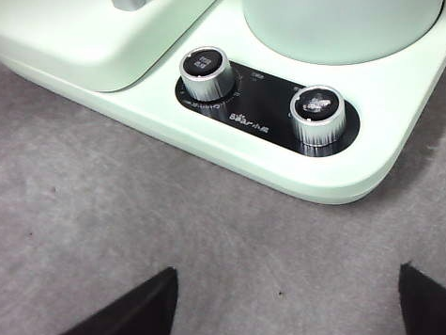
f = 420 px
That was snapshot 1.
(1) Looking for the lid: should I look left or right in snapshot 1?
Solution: Left.
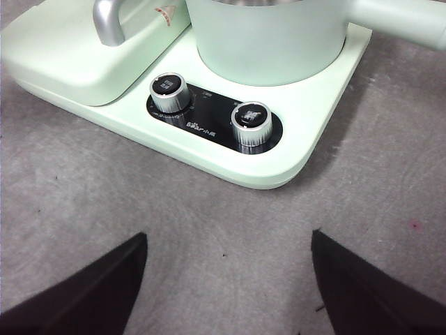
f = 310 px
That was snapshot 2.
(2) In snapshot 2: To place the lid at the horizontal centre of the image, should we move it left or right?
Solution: Right.
